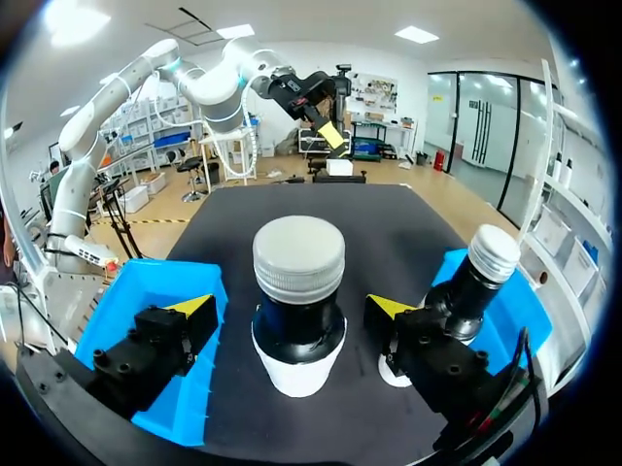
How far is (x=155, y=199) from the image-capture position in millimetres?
2278

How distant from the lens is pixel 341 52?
293.4 cm

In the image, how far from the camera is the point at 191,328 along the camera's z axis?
0.077m

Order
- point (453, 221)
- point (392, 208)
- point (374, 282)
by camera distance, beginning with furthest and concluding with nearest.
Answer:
1. point (453, 221)
2. point (392, 208)
3. point (374, 282)

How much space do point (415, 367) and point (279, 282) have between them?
2.47 inches

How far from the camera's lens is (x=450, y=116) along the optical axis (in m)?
2.868

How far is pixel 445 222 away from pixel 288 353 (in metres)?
0.551

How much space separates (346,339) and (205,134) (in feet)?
14.099

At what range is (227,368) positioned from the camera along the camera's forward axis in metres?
0.193

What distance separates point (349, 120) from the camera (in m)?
3.154

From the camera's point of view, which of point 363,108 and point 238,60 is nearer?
point 238,60

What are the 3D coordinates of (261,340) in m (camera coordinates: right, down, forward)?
(-0.023, 0.067, 0.107)

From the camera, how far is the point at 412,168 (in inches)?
133.26

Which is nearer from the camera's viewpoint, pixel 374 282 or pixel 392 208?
pixel 374 282

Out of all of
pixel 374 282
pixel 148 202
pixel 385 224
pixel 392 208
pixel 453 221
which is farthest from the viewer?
pixel 148 202

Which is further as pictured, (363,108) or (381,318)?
(363,108)

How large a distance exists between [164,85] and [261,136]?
8.075ft

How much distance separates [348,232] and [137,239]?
2.047m

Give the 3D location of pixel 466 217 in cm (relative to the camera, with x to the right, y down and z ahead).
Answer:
(210.5, -12.1, 196.2)

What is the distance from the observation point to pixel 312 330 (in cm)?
9.3

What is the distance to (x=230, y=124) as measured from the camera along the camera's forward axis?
0.440 meters

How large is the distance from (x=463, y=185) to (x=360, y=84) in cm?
282.6

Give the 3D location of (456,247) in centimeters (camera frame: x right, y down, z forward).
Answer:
(36.4, 4.6, 37.7)
